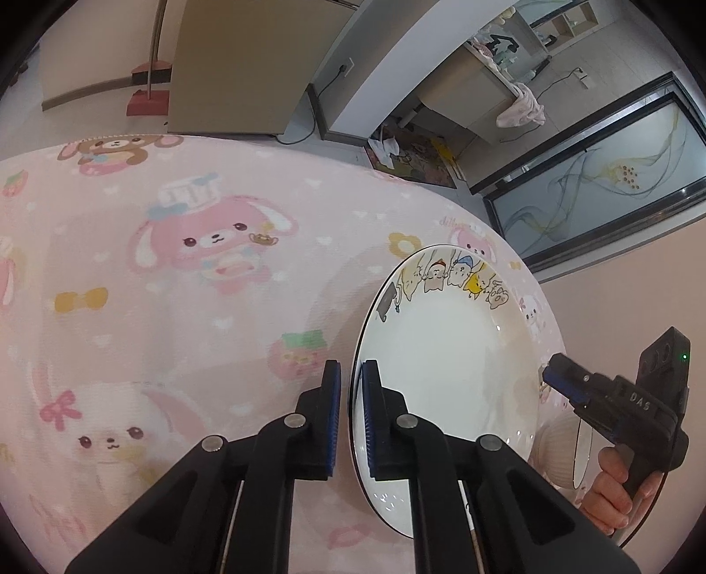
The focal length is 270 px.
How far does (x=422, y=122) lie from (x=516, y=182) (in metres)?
0.830

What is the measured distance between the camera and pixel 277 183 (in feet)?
0.509

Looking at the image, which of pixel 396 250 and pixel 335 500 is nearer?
pixel 335 500

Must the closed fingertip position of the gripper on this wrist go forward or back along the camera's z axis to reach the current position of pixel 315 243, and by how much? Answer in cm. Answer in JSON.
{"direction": "forward", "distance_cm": 2.8}

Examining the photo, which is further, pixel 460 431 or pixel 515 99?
pixel 515 99

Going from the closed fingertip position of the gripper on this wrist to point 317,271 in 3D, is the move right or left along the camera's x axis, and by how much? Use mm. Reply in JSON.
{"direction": "left", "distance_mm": 20}

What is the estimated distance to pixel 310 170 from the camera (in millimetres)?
171

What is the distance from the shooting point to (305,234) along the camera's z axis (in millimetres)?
156

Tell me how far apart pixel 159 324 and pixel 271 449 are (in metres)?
0.081

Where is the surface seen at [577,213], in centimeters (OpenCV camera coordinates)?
(148.7, -55.9, 126.5)

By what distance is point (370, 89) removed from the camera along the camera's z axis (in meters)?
0.923

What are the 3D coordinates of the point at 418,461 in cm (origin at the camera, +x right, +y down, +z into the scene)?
(1.8, 4.4, 6.3)

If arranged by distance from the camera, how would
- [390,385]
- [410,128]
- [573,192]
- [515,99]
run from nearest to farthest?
[390,385] → [515,99] → [573,192] → [410,128]

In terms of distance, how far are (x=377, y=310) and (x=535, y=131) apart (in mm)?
1992

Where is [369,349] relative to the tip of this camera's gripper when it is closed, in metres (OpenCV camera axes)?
(0.009, -0.008, 0.011)

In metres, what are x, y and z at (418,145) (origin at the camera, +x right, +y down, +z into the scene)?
(0.460, -1.071, 1.644)

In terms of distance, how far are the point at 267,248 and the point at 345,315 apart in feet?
0.190

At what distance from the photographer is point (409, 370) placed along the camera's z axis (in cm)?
16.4

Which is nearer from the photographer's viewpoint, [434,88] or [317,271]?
[317,271]

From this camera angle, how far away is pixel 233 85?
25.99 inches

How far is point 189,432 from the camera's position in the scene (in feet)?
0.314

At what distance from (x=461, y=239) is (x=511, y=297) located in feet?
0.248

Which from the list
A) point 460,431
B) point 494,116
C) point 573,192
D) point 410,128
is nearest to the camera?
point 460,431

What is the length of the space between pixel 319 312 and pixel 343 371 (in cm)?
3.5

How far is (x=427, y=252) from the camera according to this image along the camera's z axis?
16.3 centimetres

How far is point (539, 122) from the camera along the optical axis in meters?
1.056

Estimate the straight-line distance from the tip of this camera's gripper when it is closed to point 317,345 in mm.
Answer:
24
